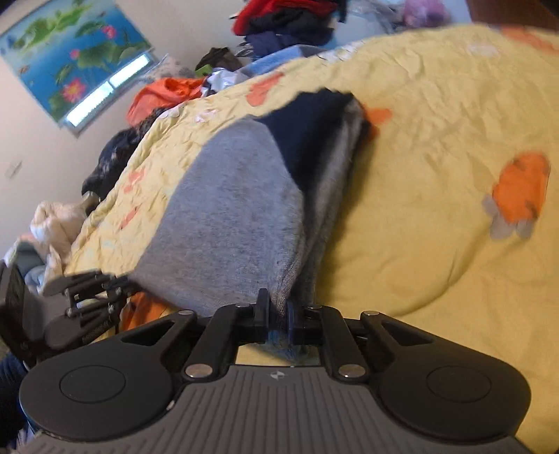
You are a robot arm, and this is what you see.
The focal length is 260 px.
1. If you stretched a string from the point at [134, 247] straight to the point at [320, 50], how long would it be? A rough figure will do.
79 centimeters
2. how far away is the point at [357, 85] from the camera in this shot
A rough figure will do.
32 centimeters
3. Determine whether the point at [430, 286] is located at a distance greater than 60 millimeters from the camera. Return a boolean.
true
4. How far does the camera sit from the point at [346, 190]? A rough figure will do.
21 centimeters
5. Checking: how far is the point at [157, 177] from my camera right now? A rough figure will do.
52 centimeters
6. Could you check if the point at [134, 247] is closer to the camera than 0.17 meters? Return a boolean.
false
